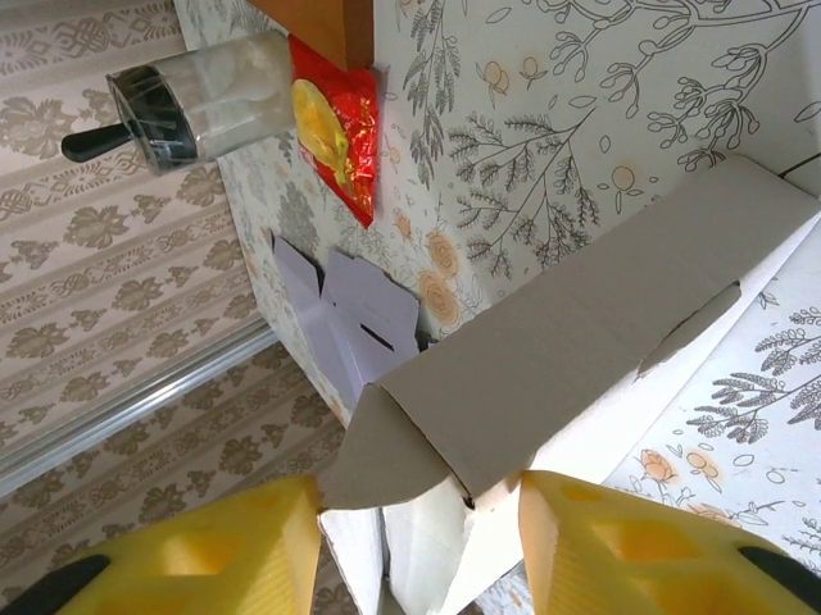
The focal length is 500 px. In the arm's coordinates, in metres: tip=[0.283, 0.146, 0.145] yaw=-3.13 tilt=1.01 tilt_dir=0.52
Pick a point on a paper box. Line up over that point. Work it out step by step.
Paper box: pixel (557, 378)
Where the gripper would land: (433, 488)
Offset right in the image ≈ 0.000 m
Offset up in the image ≈ 0.008 m
Image right, in the arm's axes = (cos(yaw), sin(yaw)) = (cos(-3.13), sin(-3.13)) = (-1.000, -0.012)
Image up, in the arm's axes = (-sin(yaw), cos(yaw)) = (0.012, -1.000)
Move = offset right × image right + offset up × image up = 0.000 × (-1.000, -0.012) + 0.008 × (0.012, -1.000) = (0.000, -0.008) m
Target = tip + move = (0.283, 0.146) + (0.000, -0.008) = (0.283, 0.138) m
Distance to move = √(0.000² + (-0.008)²) = 0.008 m
Lined up before the move (within 0.02 m)? 0.008 < 0.02, so yes
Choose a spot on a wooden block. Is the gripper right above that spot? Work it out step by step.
Wooden block: pixel (338, 26)
Where the gripper would land: (433, 488)
Offset right in the image ≈ -0.206 m
Offset up in the image ≈ 0.000 m
Image right, in the arm's axes = (cos(yaw), sin(yaw)) = (cos(-3.13), sin(-3.13)) = (-1.000, -0.012)
Image up, in the arm's axes = (-sin(yaw), cos(yaw)) = (0.012, -1.000)
Move = offset right × image right + offset up × image up = -0.206 × (-1.000, -0.012) + 0.000 × (0.012, -1.000) = (0.206, 0.002) m
Target = tip + move = (0.283, 0.146) + (0.206, 0.002) = (0.489, 0.148) m
Distance to move = √(0.206² + 0.002²) = 0.206 m
Lined up (within 0.02 m)? 0.206 ≥ 0.02, so no
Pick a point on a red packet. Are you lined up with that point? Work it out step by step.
Red packet: pixel (335, 101)
Where the gripper would land: (433, 488)
Offset right in the image ≈ -0.218 m
Offset up in the image ≈ -0.042 m, after correcting for the viewing angle (in raw pixels, the point is above the landing spot)
Image right, in the arm's axes = (cos(yaw), sin(yaw)) = (cos(-3.13), sin(-3.13)) = (-1.000, -0.012)
Image up, in the arm's axes = (-sin(yaw), cos(yaw)) = (0.012, -1.000)
Move = offset right × image right + offset up × image up = -0.218 × (-1.000, -0.012) + (-0.042) × (0.012, -1.000) = (0.217, 0.045) m
Target = tip + move = (0.283, 0.146) + (0.217, 0.045) = (0.500, 0.191) m
Distance to move = √(0.217² + 0.045²) = 0.222 m
Lined up (within 0.02 m)? 0.222 ≥ 0.02, so no
